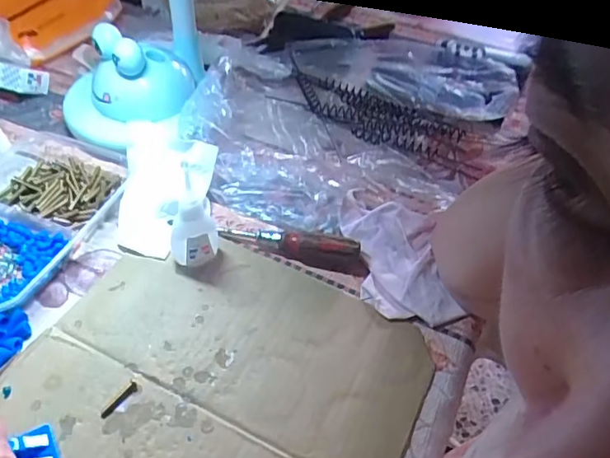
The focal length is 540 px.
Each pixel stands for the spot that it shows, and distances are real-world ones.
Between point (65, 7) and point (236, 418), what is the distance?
56.3 cm

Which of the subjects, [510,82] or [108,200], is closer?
[108,200]

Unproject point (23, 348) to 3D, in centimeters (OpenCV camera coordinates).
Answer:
(-18.7, 7.9, 35.7)

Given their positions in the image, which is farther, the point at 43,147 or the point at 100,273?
the point at 43,147

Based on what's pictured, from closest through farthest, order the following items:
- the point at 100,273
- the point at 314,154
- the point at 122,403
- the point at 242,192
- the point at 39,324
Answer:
the point at 122,403, the point at 39,324, the point at 100,273, the point at 242,192, the point at 314,154

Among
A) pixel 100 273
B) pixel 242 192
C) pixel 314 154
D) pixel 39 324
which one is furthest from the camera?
pixel 314 154

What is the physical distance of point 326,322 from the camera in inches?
15.45

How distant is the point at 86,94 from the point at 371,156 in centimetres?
27.2

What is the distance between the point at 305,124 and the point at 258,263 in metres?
0.19

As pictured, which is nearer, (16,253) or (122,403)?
(122,403)

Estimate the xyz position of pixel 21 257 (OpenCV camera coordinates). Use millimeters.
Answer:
(-214, 21, 405)

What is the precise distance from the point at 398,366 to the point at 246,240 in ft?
0.52

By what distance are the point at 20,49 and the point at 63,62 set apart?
0.148 feet

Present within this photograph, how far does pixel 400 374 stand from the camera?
368 mm

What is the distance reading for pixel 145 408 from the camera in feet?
1.11

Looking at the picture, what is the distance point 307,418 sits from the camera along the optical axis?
1.123ft

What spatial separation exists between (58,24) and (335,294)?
531 millimetres

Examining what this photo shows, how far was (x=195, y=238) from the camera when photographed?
393 millimetres

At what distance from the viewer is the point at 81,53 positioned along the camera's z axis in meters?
0.59

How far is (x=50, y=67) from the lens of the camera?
24.03 inches

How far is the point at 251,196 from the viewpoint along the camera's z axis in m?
0.47

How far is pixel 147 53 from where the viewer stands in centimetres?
50.0

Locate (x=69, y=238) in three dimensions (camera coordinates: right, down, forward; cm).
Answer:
(-18.0, 0.7, 41.0)
